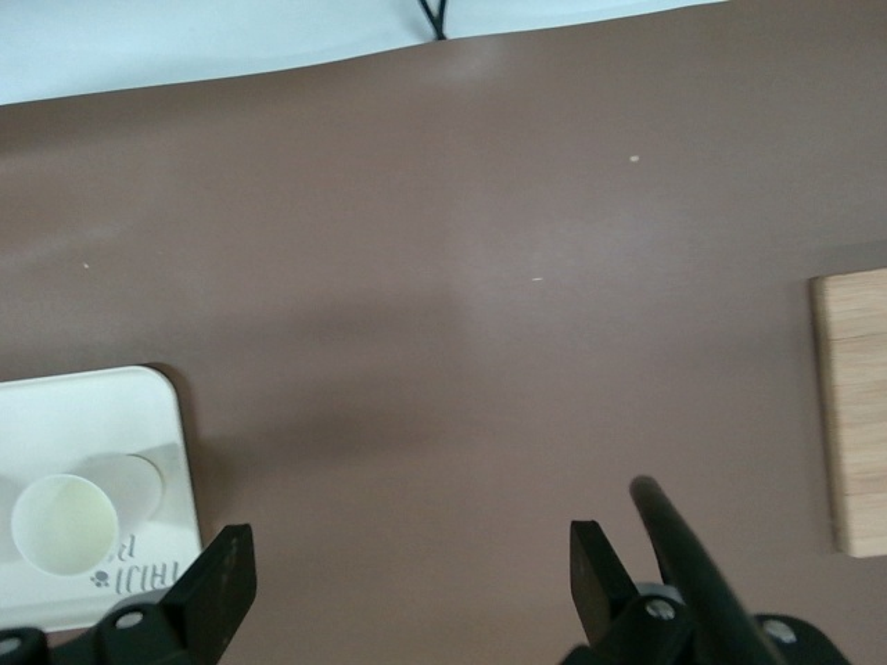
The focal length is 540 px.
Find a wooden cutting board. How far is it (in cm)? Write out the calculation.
Location: (853, 410)
Edges: (848, 273), (848, 554)
Size in pixels = 554 - 273 = 281 px
Physical size ≈ 23.7 cm
Distance = focal length · physical size / size in pixels = 540 · 23.7 / 281 = 45.5 cm
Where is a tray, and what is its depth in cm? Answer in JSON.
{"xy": [83, 410], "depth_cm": 45.7}
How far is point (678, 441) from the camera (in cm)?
45.4
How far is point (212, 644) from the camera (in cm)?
12.3
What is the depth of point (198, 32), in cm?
43.6
